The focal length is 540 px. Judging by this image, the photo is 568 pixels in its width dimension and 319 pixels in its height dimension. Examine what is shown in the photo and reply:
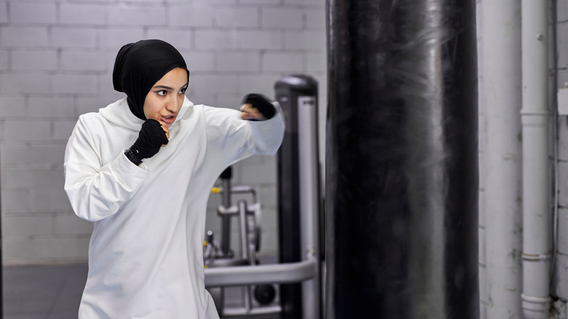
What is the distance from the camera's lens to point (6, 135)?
164 inches

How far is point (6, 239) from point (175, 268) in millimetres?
3652

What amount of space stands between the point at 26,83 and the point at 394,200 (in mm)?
3925

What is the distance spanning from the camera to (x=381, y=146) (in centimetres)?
98

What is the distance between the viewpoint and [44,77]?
4188mm

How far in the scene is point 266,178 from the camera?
177 inches

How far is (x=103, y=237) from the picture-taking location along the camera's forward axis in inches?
42.5

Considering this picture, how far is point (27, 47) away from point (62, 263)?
171 cm

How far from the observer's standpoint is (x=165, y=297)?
1073 millimetres

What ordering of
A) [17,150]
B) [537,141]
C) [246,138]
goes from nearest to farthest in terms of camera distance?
1. [246,138]
2. [537,141]
3. [17,150]

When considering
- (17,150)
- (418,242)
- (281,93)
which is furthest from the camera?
(17,150)

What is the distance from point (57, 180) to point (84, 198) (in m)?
3.55

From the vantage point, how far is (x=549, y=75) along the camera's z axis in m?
1.83

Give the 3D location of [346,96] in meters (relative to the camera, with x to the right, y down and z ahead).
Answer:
(0.12, -0.12, 1.02)

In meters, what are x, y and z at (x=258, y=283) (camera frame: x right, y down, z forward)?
(-0.11, 0.53, 2.28)

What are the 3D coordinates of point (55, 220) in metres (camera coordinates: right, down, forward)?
(-1.80, 0.48, 4.24)

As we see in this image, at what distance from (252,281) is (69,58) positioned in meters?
2.79

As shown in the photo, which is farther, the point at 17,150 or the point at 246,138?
the point at 17,150

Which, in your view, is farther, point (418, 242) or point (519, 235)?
point (519, 235)

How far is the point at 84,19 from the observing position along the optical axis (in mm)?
4199

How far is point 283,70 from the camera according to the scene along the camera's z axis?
4.49 m

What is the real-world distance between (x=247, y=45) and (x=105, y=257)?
11.5ft

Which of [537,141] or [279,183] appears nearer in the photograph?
[537,141]
